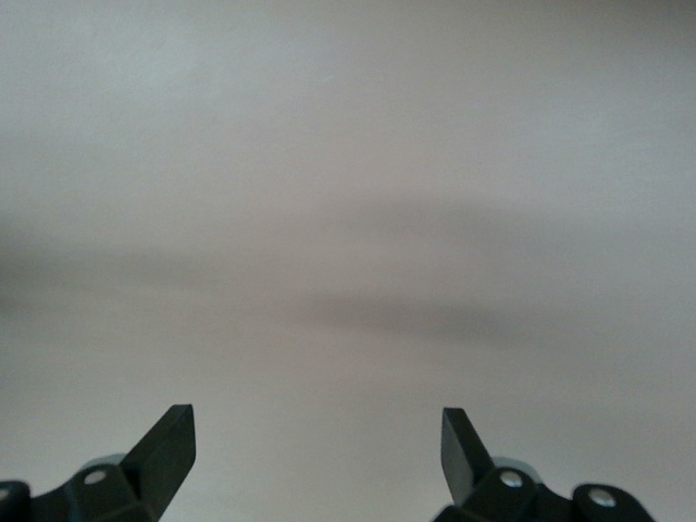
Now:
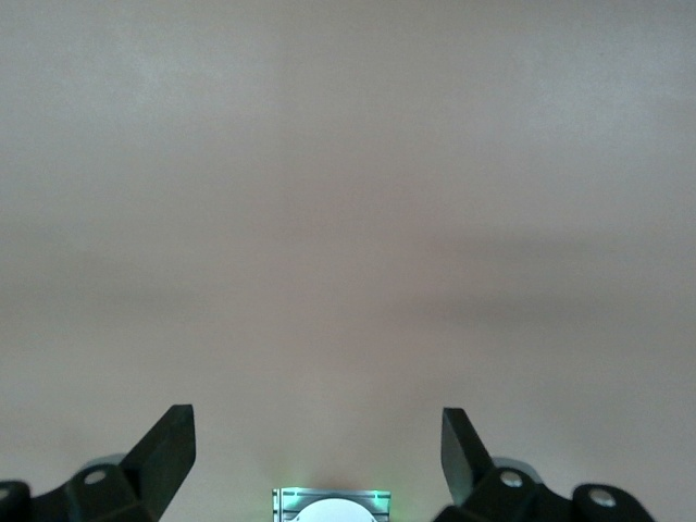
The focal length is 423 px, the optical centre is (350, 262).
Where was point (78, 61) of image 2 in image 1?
[159, 138]
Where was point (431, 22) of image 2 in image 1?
[648, 152]
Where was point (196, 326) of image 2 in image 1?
[259, 479]
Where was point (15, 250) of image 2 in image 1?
[28, 367]
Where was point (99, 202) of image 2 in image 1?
[156, 321]
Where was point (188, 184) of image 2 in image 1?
[283, 312]
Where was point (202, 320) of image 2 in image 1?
[269, 472]
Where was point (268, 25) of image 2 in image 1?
[434, 126]
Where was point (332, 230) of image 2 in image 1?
[460, 385]
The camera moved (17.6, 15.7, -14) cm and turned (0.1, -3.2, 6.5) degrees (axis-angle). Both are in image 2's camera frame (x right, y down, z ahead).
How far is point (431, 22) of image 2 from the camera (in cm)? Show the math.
In image 1: (648, 152)
Lens distortion: small
Corrected for the turn = (648, 152) rotated by (-0.1, 3.2, -6.5) degrees = (669, 112)
Parallax in x = 669 - 431 = 238 px
Pixels from centre = 669 - 350 = 319 px
Depth = (focal length * move right - pixels from centre * move ahead) / parallax = (423 * 17.6 - 319 * (-14)) / 238 = (7444.8 - (-4466)) / 238 = 11910.8 / 238 = 50.0 cm
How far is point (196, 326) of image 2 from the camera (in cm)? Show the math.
In image 1: (259, 479)
Lens distortion: small
Corrected for the turn = (259, 479) rotated by (-0.1, 3.2, -6.5) degrees = (308, 486)
Parallax in y = 486 - 326 = 160 px
Pixels from centre = 486 - 262 = 224 px
Depth = (focal length * move down - pixels from centre * move ahead) / parallax = (423 * 15.7 - 224 * (-14)) / 160 = (6641.1 - (-3136)) / 160 = 9777.1 / 160 = 61.1 cm
